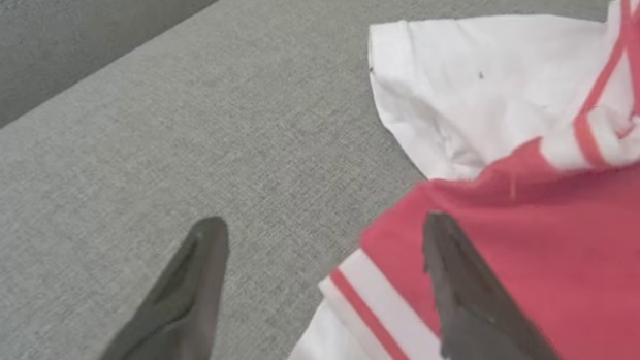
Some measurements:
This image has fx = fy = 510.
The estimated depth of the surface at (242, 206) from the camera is 0.179 m.
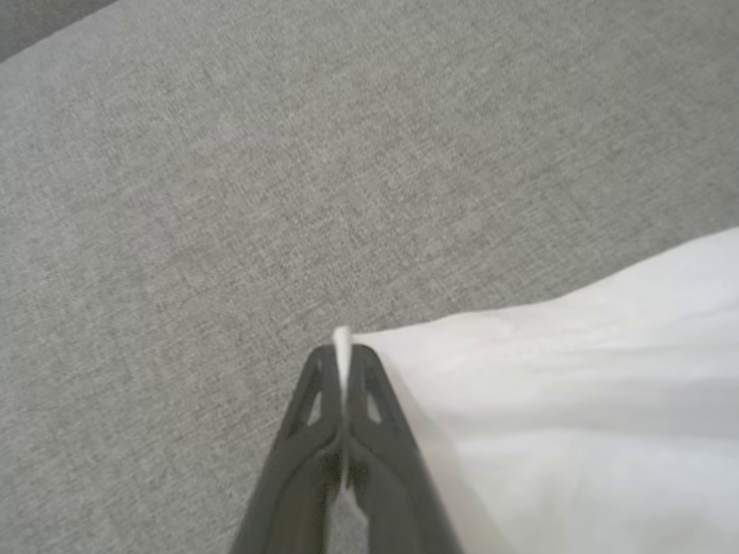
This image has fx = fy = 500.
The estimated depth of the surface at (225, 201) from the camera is 0.131 m.
